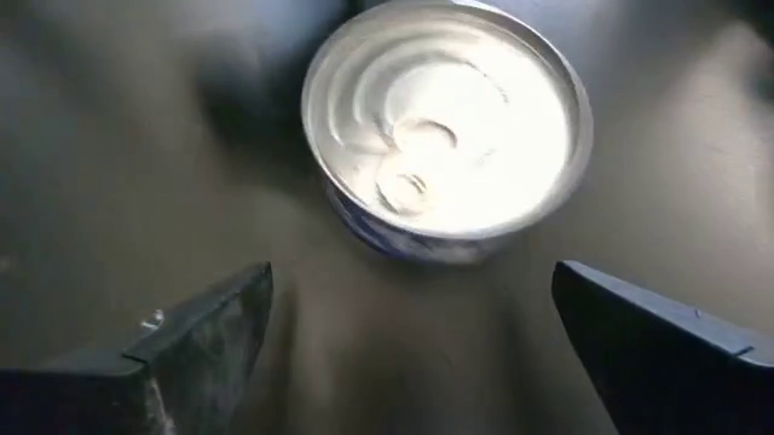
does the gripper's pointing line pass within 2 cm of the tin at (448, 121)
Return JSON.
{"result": false}

